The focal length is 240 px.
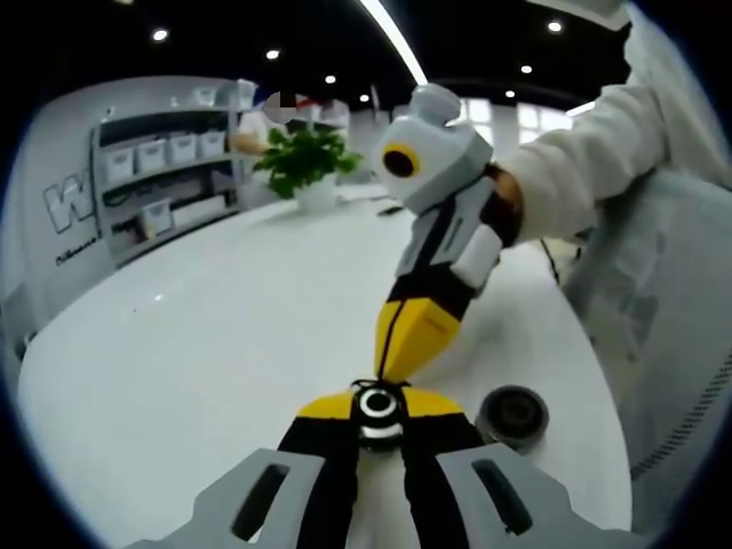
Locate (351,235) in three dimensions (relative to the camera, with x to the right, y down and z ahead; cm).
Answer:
(-4.2, -9.4, 48.1)

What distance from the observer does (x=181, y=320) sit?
0.23 meters

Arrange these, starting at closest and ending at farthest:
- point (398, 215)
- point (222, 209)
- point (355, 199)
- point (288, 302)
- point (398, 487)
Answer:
point (398, 487) → point (288, 302) → point (398, 215) → point (355, 199) → point (222, 209)

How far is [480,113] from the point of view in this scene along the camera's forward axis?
378.6cm

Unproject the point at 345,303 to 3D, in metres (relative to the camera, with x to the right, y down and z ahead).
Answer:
(-0.027, 0.023, 0.247)

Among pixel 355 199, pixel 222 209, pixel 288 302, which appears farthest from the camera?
pixel 222 209

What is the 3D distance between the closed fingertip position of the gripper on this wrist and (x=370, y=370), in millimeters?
49

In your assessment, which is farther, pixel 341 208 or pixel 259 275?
pixel 341 208

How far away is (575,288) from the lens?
221 millimetres

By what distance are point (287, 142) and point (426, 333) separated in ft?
2.67

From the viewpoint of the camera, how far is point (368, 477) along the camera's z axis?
9.3 centimetres

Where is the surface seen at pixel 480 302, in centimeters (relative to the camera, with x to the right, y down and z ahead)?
(11.1, 2.1, 23.0)

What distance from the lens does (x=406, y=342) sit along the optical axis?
0.392 ft

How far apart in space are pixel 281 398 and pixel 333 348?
0.198 ft

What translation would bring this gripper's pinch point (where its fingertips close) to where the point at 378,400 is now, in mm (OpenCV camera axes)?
(-1, 5, 3)

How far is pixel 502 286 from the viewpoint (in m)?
0.25

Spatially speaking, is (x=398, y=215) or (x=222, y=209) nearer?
(x=398, y=215)

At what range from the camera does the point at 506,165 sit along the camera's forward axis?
0.520ft

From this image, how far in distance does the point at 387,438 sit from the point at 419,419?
0.03 metres

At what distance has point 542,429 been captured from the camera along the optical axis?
0.08 metres

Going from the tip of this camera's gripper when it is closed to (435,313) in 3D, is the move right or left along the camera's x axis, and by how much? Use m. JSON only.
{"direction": "right", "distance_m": 0.028}

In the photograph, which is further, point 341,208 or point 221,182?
point 221,182

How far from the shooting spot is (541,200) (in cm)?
15.3

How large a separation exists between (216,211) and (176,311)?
2.46 meters

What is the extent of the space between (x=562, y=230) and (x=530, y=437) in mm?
185

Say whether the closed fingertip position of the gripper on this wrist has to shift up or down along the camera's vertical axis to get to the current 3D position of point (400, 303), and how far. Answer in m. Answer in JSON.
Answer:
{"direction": "up", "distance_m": 0.045}

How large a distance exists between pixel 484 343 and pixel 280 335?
174 millimetres
